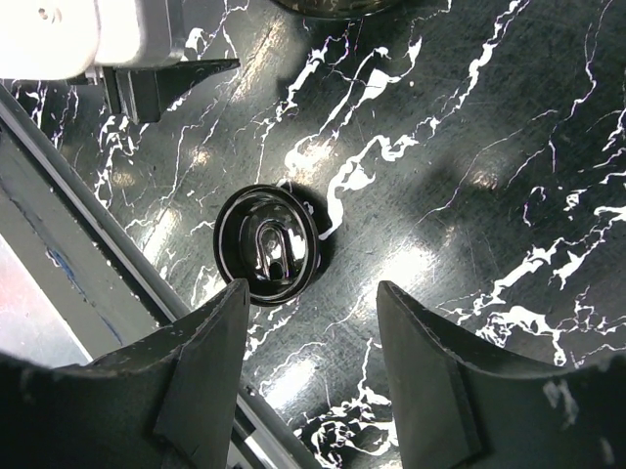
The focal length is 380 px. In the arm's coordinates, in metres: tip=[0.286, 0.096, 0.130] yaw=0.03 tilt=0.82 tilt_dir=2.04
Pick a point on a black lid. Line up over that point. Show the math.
Black lid: at (266, 239)
Where the gripper would land: (391, 242)
Offset right in the picture: about -0.097 m
Offset up in the picture: about -0.003 m
Picture right, in the arm's axes = (cos(yaw), sin(yaw)) = (cos(0.03), sin(0.03)) = (1.000, 0.030)
Picture up, in the arm's axes = (-sin(yaw), cos(yaw)) = (-0.030, 1.000)
Move = offset right * picture right + offset up * picture up = -0.097 * (1.000, 0.030) + (-0.003) * (-0.030, 1.000) = (-0.097, -0.006) m
New position = tip + move = (0.286, 0.096) + (-0.097, -0.006) = (0.189, 0.090) m
Length of the move = sqrt((-0.097)^2 + (-0.006)^2) = 0.097 m
Lined up already (within 0.02 m)? 0.097 >= 0.02, so no
